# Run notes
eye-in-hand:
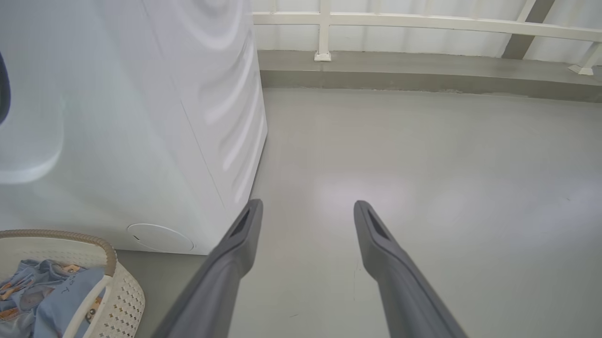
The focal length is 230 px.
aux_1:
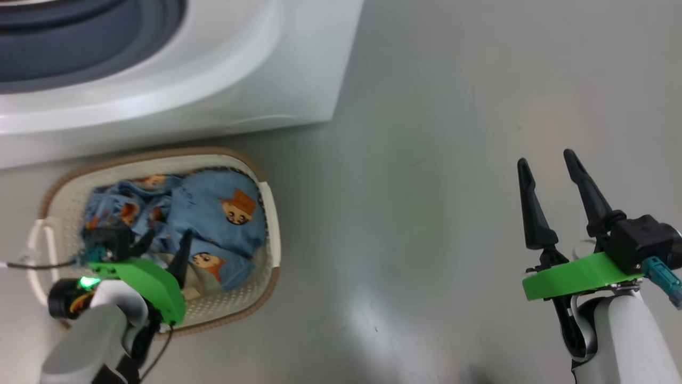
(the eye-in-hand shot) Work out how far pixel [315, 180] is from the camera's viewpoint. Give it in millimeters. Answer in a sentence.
Its depth is about 571 mm.
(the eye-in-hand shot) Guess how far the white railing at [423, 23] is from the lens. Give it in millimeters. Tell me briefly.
Approximately 830 mm.
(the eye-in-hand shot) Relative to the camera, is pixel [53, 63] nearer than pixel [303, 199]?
yes
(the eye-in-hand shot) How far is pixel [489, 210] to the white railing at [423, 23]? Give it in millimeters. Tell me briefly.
approx 702 mm
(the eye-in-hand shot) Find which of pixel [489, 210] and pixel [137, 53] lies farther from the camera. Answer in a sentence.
Pixel [489, 210] is the farther one.
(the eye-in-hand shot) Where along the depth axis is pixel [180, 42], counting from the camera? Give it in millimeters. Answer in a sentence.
Its depth is about 237 mm.
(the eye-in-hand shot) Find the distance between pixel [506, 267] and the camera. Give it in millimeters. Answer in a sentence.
It's 404 mm away.
